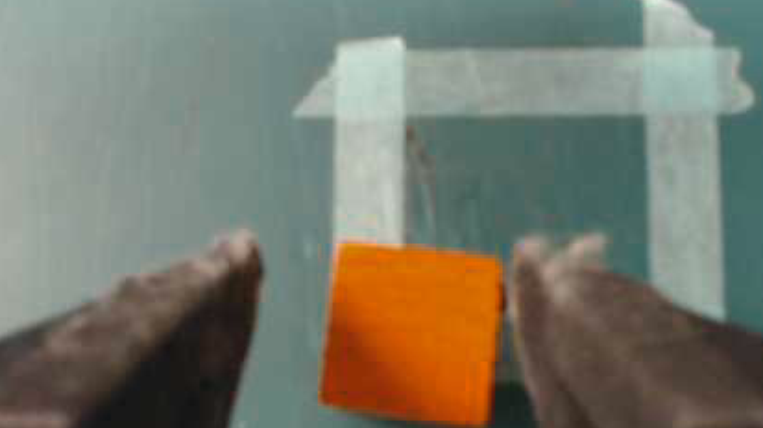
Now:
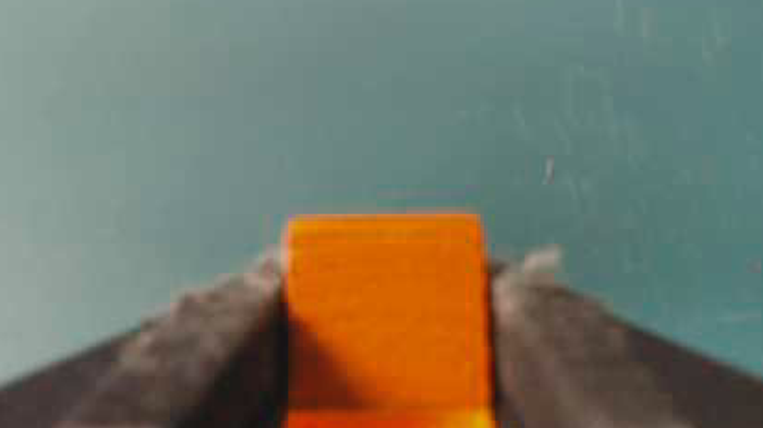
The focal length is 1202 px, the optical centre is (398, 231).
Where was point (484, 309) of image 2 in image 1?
moved
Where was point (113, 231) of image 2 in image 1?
out of view
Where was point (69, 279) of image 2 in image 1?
out of view
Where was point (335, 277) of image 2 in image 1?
moved
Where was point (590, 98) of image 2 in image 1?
out of view
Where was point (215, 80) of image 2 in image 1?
out of view
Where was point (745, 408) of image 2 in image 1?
on the gripper
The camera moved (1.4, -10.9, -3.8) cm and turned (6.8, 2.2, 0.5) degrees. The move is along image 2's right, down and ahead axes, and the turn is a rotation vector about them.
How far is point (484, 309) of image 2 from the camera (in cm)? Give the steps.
Same point in image 1: it moved, so can't triangulate
Depth by eye ≈ 14.1 cm
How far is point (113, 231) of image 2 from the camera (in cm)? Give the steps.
Same point in image 1: out of view, so can't triangulate
Depth by eye ≈ 26.9 cm
